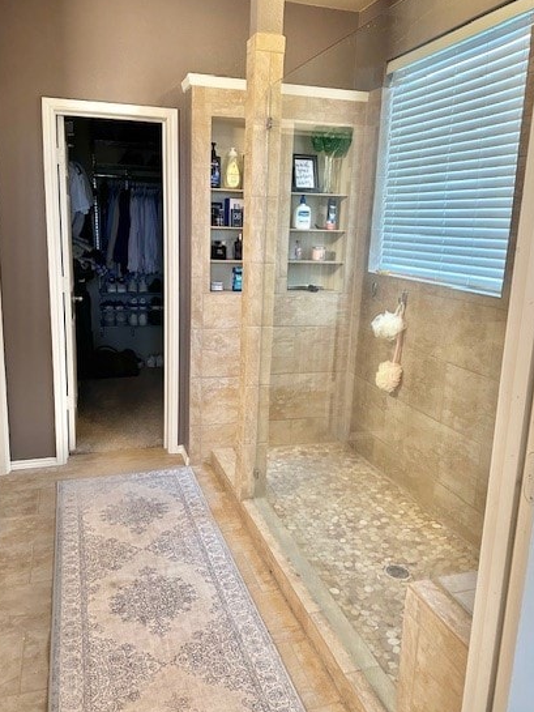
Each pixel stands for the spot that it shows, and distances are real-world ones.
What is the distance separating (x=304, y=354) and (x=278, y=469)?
70 cm

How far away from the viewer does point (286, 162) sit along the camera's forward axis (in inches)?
115

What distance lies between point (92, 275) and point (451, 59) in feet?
11.8

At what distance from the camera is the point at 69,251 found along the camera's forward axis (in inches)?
130

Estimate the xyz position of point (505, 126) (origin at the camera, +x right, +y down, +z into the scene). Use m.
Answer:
(0.97, -0.93, 2.24)

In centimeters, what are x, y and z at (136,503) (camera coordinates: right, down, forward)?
(-69, 78, 297)

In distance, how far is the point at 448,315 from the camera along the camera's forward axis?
2653mm

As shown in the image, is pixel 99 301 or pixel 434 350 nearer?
pixel 434 350

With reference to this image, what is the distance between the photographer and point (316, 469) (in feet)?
10.4

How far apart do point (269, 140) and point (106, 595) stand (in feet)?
6.95

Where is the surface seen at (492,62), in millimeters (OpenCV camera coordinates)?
(955, -1243, 2339)

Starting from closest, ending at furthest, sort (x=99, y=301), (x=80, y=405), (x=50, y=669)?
1. (x=50, y=669)
2. (x=80, y=405)
3. (x=99, y=301)

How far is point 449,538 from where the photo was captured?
2.54 m

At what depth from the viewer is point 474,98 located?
2.45m

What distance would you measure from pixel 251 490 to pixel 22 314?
166cm

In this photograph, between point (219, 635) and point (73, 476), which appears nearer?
point (219, 635)

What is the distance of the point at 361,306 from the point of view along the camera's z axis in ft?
10.7

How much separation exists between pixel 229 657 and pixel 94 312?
3946mm

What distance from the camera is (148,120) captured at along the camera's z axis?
10.6 ft

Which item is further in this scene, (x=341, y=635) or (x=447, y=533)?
(x=447, y=533)

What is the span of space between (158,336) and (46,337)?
2261mm

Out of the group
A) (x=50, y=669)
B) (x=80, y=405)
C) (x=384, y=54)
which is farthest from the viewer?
(x=80, y=405)

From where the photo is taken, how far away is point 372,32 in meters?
3.06
